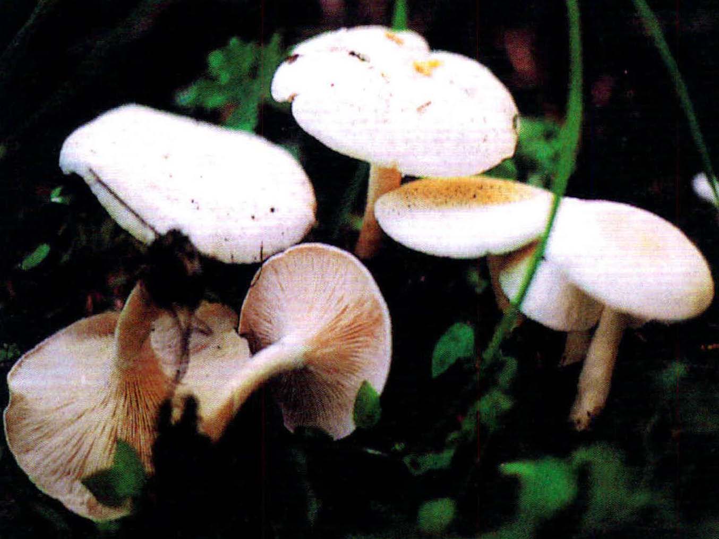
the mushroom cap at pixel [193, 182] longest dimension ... 0.06 meters.
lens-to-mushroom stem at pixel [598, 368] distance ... 0.19 meters.
